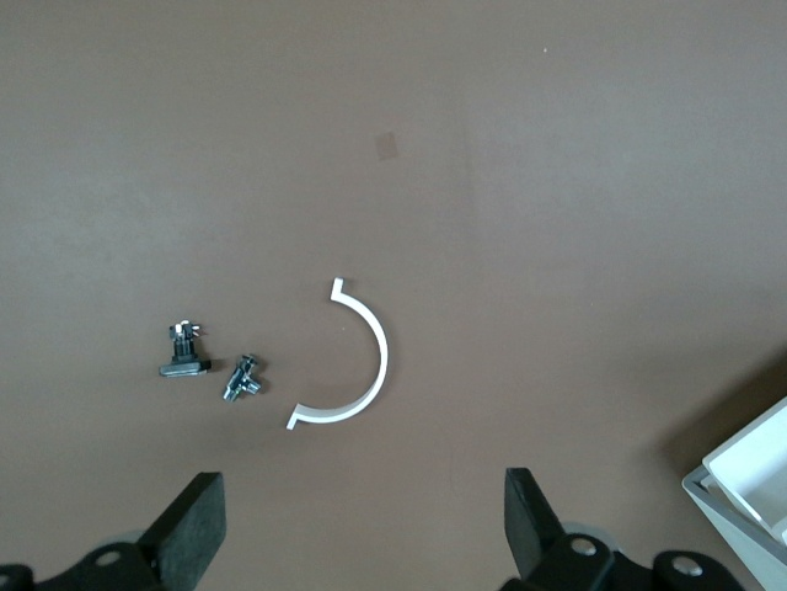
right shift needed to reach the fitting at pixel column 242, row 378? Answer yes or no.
no
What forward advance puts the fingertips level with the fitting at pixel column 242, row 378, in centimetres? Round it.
41 cm
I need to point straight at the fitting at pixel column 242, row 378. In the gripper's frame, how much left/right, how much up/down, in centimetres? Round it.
left 18 cm / down 7 cm
